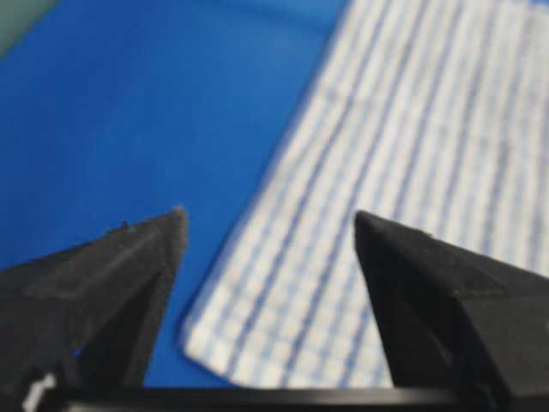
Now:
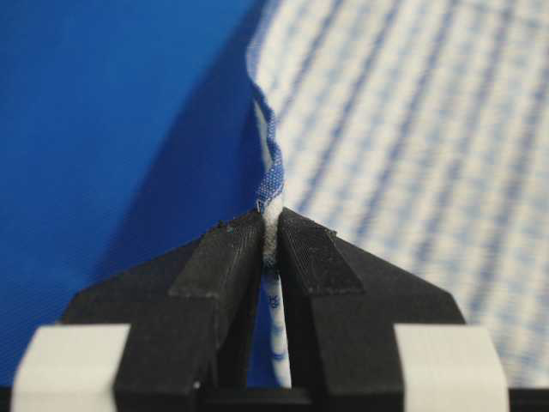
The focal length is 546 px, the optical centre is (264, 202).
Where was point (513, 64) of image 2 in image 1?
[471, 169]
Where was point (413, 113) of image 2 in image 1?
[395, 206]
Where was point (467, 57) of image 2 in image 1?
[435, 165]
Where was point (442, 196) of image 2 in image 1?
hidden
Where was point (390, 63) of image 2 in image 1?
[378, 170]
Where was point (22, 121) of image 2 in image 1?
[105, 207]
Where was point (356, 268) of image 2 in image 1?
on the gripper
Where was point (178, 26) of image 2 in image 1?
[221, 140]
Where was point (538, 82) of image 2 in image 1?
[490, 185]
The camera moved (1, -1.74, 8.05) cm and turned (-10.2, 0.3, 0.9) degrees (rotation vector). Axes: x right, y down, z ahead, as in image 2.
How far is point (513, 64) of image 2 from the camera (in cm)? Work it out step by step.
Match in image 1: (471, 169)
Lens distortion: small
With the camera's turn undone = (471, 169) rotated by (10.2, -0.3, -0.9) degrees = (472, 66)
Shift in x = 472 - 513 = -41 px
Pixels from centre = 472 - 264 = 208 px
Depth = (focal length · move right - pixels from centre · move ahead) / shift = (546 · 1 - 208 · 8.05) / (-41) = (546 - 1674.4) / (-41) = -1128.4 / (-41) = 27.5 cm
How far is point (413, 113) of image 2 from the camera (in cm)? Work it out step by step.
Match in image 1: (395, 206)
Lens distortion: small
With the camera's turn undone = (395, 206) rotated by (10.2, -0.3, -0.9) degrees = (393, 106)
Shift in x = 393 - 413 = -20 px
Pixels from centre = 393 - 264 = 129 px
Depth = (focal length · move right - pixels from centre · move ahead) / shift = (546 · 1 - 129 · 8.05) / (-20) = (546 - 1038.45) / (-20) = -492.45 / (-20) = 24.6 cm
